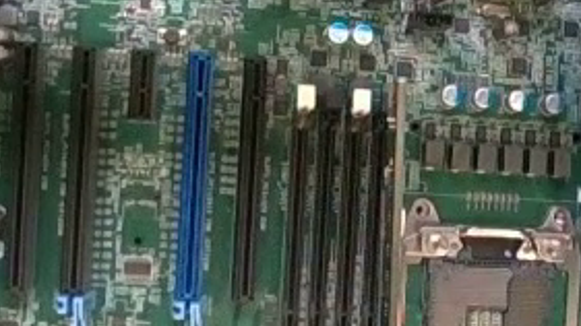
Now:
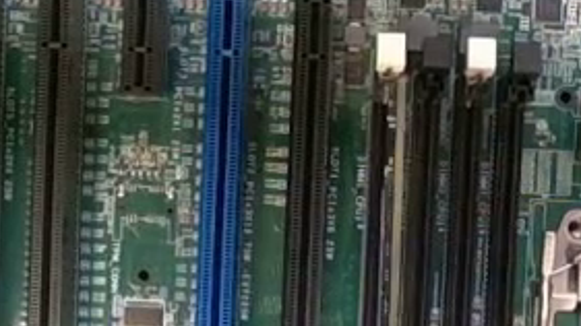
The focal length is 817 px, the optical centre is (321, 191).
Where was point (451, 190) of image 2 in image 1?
[342, 185]
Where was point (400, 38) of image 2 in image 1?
[311, 88]
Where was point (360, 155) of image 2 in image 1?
[284, 162]
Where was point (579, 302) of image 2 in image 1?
[423, 257]
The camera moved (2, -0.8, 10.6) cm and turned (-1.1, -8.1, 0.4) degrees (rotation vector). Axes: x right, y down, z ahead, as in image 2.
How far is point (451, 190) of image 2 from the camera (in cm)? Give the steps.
Match in image 1: (342, 185)
Lens distortion: small
Corrected for the turn = (342, 185) rotated by (1.1, 8.1, -0.4) degrees = (459, 169)
Shift in y = 169 - 190 = -21 px
Pixels from centre = 169 - 191 = -22 px
Depth = (focal length * move down - pixels from centre * move ahead) / shift = (817 * (-0.8) - (-22) * 10.6) / (-21) = (-653.6 - (-233.2)) / (-21) = -420.4 / (-21) = 20.0 cm
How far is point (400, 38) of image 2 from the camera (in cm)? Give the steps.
Match in image 1: (311, 88)
Lens distortion: small
Corrected for the turn = (311, 88) rotated by (1.1, 8.1, -0.4) degrees = (426, 71)
Shift in y = 71 - 38 = 33 px
Pixels from centre = 71 - 191 = -120 px
Depth = (focal length * move down - pixels from centre * move ahead) / shift = (817 * (-0.8) - (-120) * 10.6) / 33 = (-653.6 - (-1272)) / 33 = 618.4 / 33 = 18.7 cm
